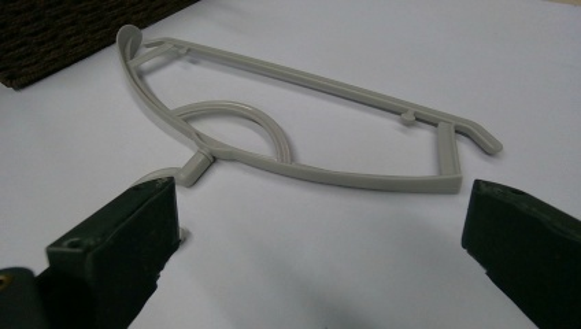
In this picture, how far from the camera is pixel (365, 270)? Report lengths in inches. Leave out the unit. 6.1
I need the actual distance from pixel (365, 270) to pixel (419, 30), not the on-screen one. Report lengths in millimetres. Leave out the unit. 250
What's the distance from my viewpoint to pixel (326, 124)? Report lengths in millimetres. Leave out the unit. 228
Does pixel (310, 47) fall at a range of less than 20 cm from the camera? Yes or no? No
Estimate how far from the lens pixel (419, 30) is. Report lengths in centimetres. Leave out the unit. 29.3
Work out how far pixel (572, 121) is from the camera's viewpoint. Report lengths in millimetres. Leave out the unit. 199
